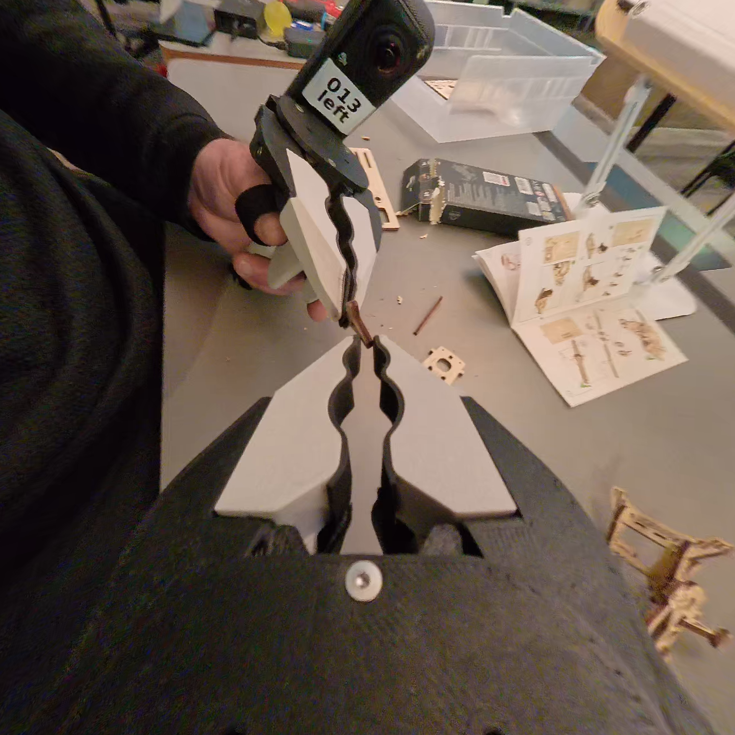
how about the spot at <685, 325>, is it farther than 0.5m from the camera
nope
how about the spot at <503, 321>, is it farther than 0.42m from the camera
nope
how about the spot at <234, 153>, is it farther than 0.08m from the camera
yep
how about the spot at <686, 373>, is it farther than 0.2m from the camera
yep
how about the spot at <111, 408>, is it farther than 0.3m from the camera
nope
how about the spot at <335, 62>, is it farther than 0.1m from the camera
yep
